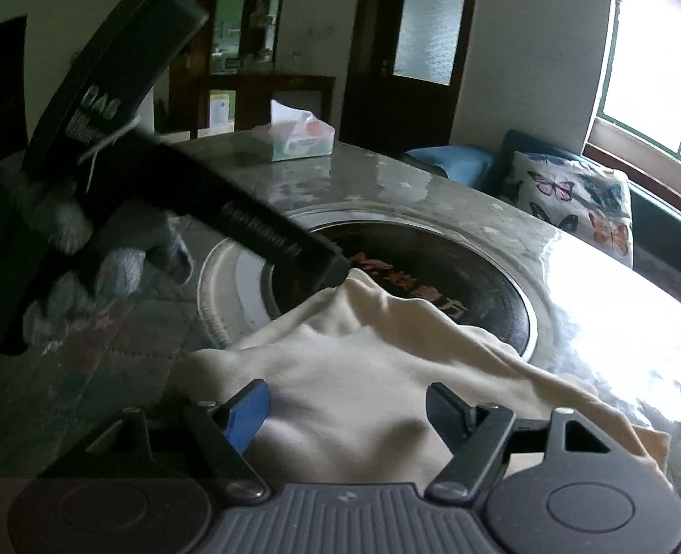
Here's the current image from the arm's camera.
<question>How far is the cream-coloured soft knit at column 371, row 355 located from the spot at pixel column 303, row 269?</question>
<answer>79 mm</answer>
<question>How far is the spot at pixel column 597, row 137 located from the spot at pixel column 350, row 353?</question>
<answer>2508 mm</answer>
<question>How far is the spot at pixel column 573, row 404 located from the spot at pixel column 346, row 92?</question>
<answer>2581 mm</answer>
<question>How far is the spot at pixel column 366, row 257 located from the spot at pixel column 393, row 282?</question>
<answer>44 mm</answer>
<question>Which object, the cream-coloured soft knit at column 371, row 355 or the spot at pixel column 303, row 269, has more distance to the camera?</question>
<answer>The cream-coloured soft knit at column 371, row 355</answer>
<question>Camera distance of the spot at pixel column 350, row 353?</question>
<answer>196 mm</answer>
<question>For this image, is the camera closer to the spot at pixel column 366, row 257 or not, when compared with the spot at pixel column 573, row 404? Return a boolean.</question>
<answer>False</answer>
